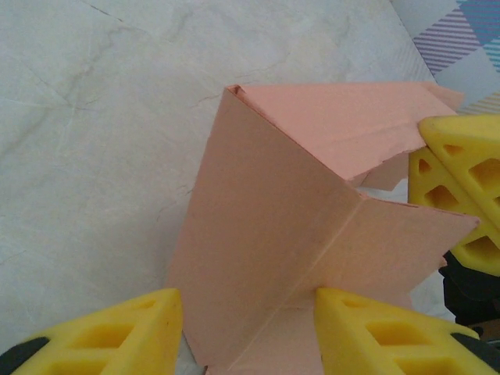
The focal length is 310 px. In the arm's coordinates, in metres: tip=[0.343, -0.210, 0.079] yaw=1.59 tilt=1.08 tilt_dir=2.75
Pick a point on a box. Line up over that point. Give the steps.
Box: pixel (266, 211)
Going straight down, the gripper lands at: (248, 304)
Error right in the picture ≈ -0.010 m, after correcting for the viewing angle (in raw pixels, the point is right of the landing spot)
Error up in the picture ≈ 0.020 m
Picture right, in the arm's axes = (cos(yaw), sin(yaw)) = (cos(1.59), sin(1.59)) = (-0.019, 1.000)
Picture up, in the arm's axes = (-sin(yaw), cos(yaw)) = (-1.000, -0.019)
Move = error right × picture right + error up × picture up = -0.010 × (-0.019, 1.000) + 0.020 × (-1.000, -0.019) = (-0.020, -0.010) m
Target = tip + move = (0.343, -0.210) + (-0.020, -0.010) = (0.323, -0.220) m
Length of the move = √((-0.020)² + (-0.010)²) = 0.022 m
Lined up to begin with (within 0.02 m)? 0.022 ≥ 0.02, so no
